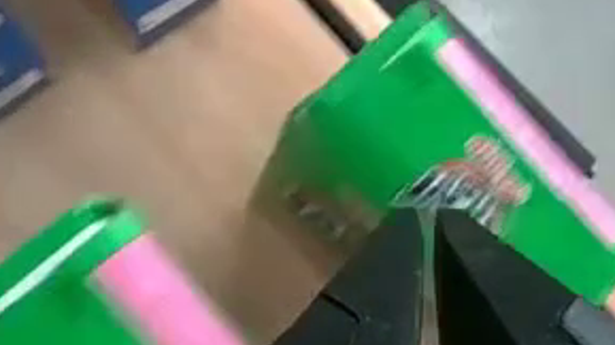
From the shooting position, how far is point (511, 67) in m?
1.213

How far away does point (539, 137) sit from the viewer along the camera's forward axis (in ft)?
0.455

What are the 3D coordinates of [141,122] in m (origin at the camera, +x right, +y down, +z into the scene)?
(-0.058, -0.018, 0.254)

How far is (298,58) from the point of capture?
0.264m

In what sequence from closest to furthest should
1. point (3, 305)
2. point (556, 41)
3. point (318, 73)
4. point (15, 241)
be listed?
point (3, 305) < point (15, 241) < point (318, 73) < point (556, 41)

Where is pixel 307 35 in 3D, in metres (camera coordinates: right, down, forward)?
(0.001, -0.053, 0.265)

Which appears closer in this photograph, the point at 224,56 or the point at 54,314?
the point at 54,314

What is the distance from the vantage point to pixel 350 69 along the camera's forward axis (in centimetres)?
14.1

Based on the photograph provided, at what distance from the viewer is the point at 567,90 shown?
121.8cm

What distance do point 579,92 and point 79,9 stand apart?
44.46 inches

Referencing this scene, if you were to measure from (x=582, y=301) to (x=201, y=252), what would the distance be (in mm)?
188

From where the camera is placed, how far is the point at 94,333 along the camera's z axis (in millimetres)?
121

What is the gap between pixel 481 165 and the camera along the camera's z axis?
0.441ft

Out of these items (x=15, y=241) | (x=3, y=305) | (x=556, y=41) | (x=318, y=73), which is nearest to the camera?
(x=3, y=305)

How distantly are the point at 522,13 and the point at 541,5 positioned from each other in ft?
0.146

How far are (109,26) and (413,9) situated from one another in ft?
0.469

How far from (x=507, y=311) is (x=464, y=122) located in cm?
6.9

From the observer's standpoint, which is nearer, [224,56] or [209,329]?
[209,329]

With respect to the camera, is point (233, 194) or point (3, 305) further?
point (233, 194)

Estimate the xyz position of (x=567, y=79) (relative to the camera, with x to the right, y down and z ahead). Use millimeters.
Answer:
(476, -170, 1221)

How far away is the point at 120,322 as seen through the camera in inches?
4.78

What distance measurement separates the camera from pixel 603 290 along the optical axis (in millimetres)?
135

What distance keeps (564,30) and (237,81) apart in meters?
1.125
